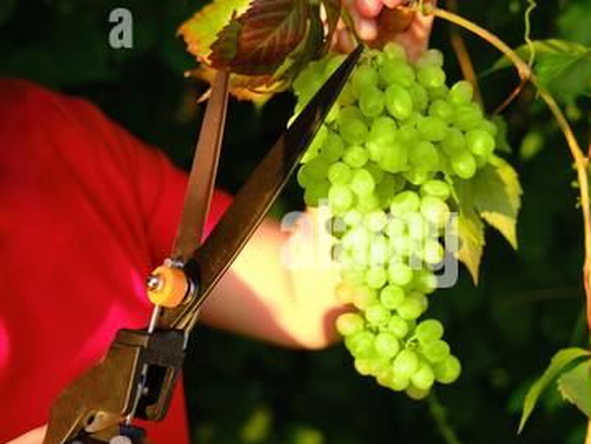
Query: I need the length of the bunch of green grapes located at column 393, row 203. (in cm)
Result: 18.9 centimetres
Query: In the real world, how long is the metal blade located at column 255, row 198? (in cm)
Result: 17.5 centimetres
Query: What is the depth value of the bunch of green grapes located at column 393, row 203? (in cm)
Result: 114.1 centimetres
